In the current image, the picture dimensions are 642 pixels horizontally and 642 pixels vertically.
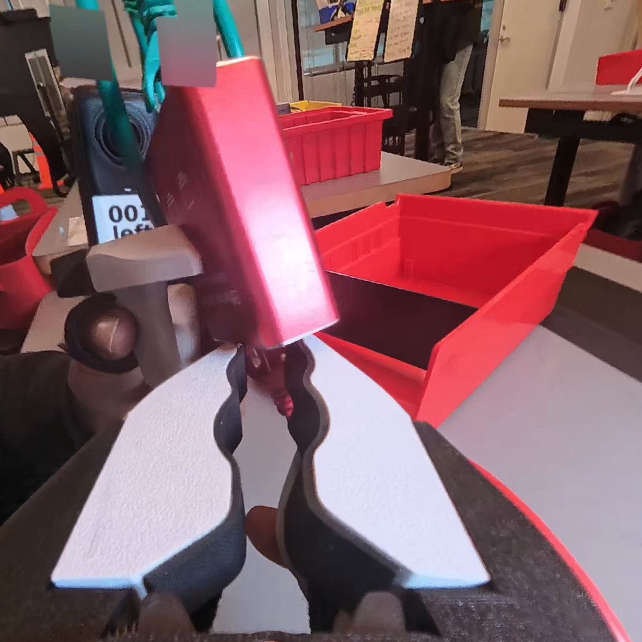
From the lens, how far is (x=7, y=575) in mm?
54

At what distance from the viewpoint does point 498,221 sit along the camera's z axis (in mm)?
494

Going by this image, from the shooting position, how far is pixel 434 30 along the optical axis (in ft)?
10.63

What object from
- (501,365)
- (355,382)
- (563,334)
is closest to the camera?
(355,382)

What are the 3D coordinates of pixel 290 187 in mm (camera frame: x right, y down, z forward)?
(-8, -30, 103)

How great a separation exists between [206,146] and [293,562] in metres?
0.10

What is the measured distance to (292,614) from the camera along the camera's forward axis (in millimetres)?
216

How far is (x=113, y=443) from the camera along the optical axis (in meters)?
0.08

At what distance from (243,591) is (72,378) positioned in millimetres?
158

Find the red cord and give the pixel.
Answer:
(617,622)

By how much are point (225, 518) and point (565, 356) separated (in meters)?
0.42

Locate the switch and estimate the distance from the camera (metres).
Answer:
[237, 210], 0.099 metres

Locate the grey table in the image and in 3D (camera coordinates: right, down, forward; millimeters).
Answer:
(584, 470), at (177, 105, 301)

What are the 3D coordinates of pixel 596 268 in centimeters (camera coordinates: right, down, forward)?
(33.0, -5.7, 57.5)

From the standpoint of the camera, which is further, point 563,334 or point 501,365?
point 563,334

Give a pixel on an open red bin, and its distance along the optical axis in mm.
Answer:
[476, 253], 516 mm

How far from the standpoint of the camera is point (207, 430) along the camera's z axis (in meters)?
0.09

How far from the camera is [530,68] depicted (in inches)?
201.50

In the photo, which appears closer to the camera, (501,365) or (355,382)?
(355,382)

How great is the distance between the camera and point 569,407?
1.175ft

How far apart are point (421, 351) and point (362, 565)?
336 mm
